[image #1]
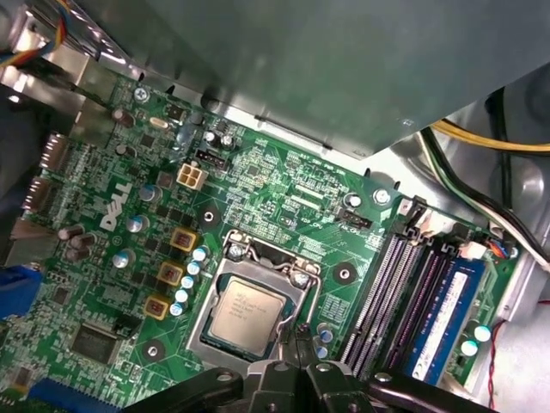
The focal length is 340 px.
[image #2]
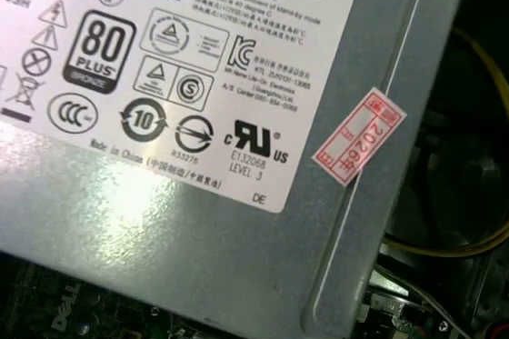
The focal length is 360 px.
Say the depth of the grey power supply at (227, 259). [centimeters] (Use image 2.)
The grey power supply at (227, 259) lies at roughly 5 cm from the camera.
